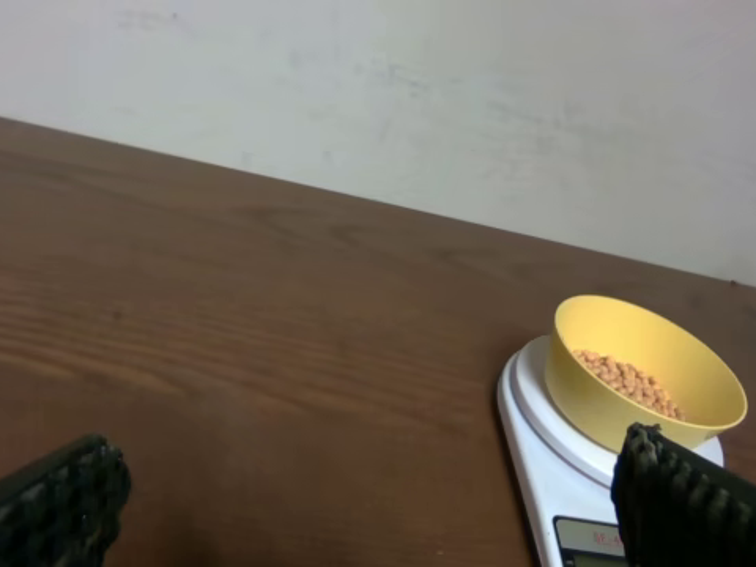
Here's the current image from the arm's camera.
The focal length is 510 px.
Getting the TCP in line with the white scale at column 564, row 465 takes 0.114 metres to the right and 0.158 metres down.
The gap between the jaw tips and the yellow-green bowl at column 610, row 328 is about 0.325 metres.
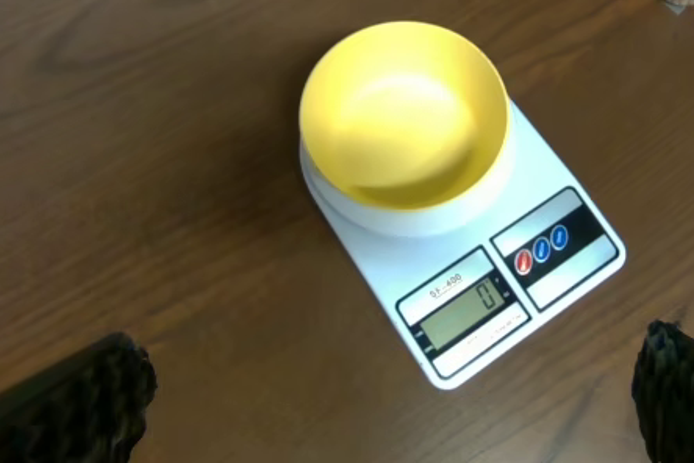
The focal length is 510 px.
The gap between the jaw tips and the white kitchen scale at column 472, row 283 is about 0.232 metres.
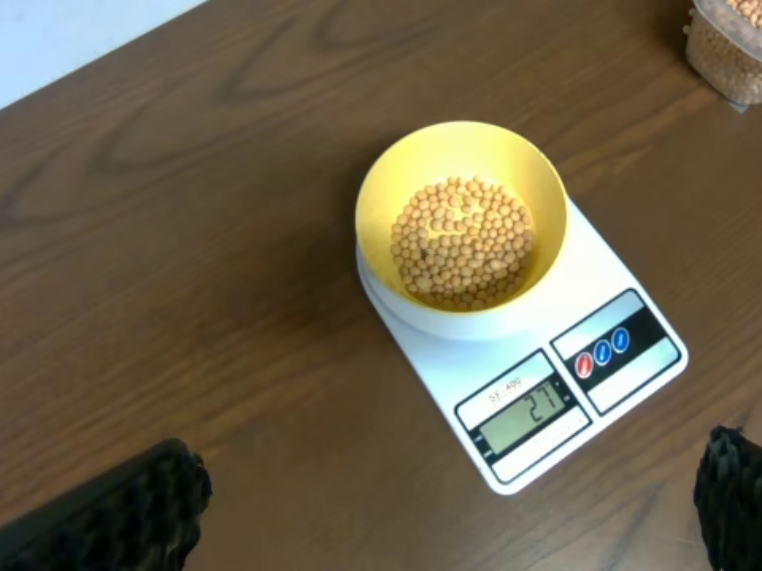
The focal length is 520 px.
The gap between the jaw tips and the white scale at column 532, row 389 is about 0.231 metres.
